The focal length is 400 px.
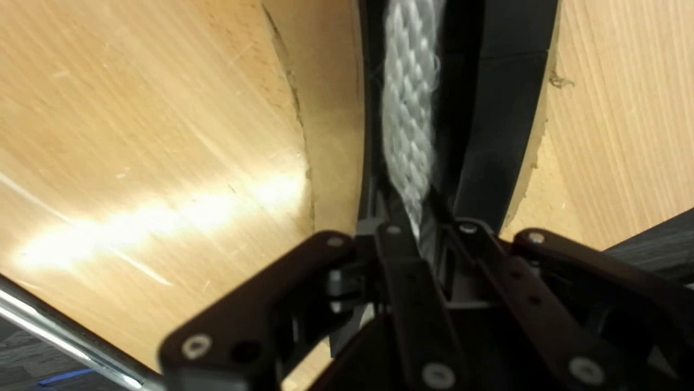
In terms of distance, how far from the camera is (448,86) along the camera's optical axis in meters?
0.141

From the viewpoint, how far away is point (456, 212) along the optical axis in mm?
171

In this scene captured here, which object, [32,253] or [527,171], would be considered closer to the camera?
[527,171]

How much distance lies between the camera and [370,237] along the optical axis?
0.129m

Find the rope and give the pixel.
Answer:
(409,98)

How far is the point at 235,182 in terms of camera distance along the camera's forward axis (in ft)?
0.764

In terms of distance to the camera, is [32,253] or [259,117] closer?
[259,117]

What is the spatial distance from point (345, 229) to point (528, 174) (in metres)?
0.090

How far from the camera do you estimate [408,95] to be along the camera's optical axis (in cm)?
14.2

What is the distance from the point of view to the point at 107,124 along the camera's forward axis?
20.6 centimetres

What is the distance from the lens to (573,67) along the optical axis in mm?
221

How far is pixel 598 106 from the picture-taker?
236 millimetres

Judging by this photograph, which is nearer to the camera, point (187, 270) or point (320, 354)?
point (187, 270)

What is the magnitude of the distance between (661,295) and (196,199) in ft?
0.715

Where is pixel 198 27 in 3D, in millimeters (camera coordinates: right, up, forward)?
(-71, 80, 187)

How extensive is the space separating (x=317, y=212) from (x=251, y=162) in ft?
0.209

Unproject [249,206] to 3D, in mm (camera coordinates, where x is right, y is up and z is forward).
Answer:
(-61, -5, 243)

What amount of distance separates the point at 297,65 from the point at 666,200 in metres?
0.280
